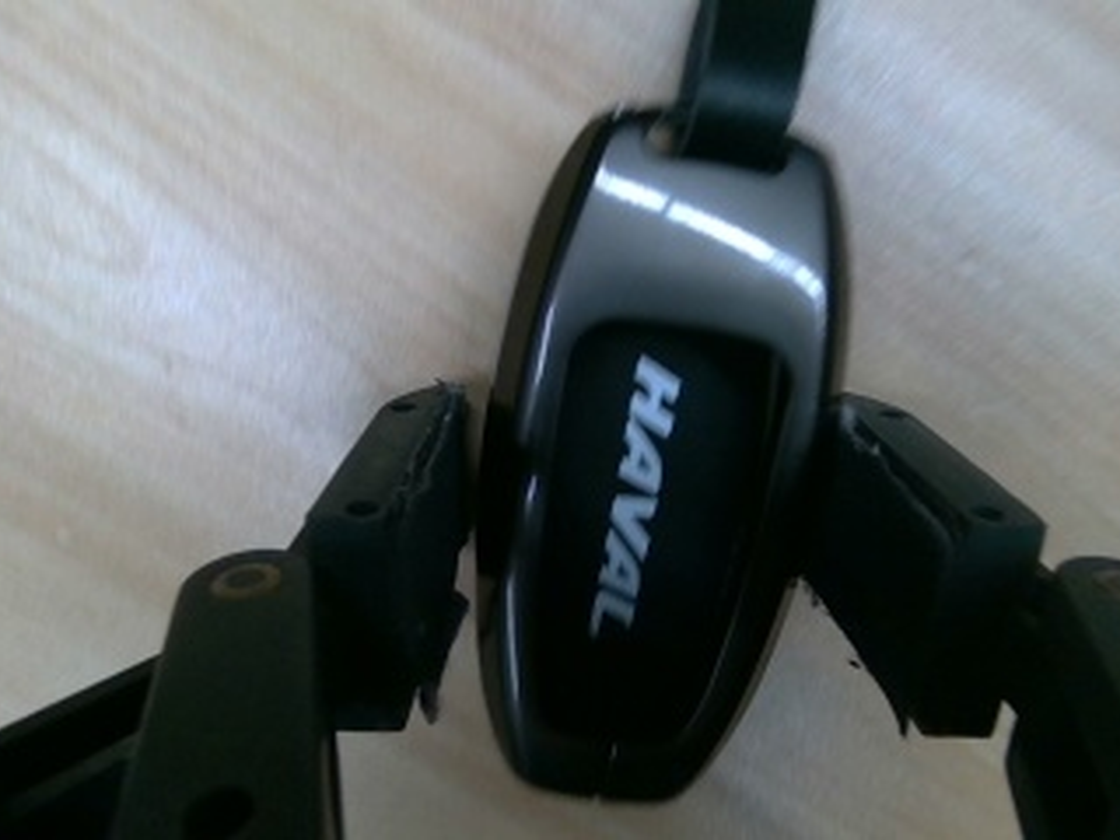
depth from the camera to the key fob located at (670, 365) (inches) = 3
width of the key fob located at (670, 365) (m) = 0.04
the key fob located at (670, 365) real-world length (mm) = 72
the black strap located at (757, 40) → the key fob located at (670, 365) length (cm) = 3
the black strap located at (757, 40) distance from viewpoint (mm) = 76
